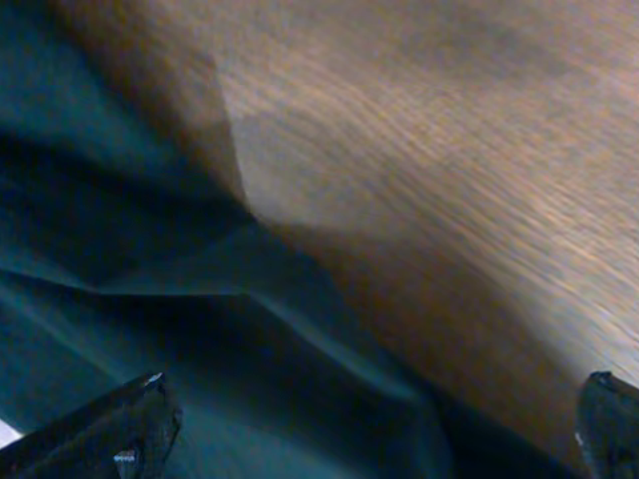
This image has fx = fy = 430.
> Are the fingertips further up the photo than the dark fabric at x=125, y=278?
no
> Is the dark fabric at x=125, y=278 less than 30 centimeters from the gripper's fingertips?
yes
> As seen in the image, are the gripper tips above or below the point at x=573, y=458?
above
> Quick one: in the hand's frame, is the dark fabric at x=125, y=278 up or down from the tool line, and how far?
down 3.3 centimeters
